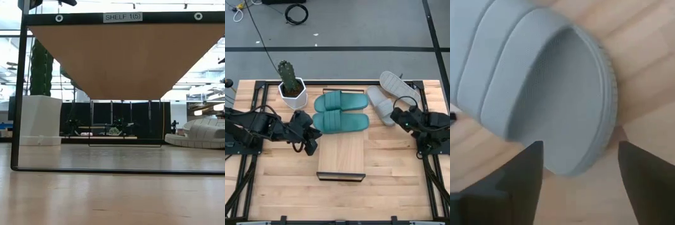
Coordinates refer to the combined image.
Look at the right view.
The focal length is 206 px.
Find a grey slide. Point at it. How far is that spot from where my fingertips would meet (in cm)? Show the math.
Where the fingertips would meet: at (584, 147), depth ≈ 10.9 cm
Grey slide: at (524, 79), depth ≈ 12.7 cm
Forward = object depth - fingertip depth = 12.7 - 10.9 = 1.8 cm
Right of the fingertips ≈ -3.6 cm
Down from the fingertips ≈ -3.9 cm
Straight-line distance = √(forward² + right² + down²) = √(1.8² + (-3.6)² + (-3.9)²) = 5.6 cm
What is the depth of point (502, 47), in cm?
12.9
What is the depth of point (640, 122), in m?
0.140
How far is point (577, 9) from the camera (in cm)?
16.0
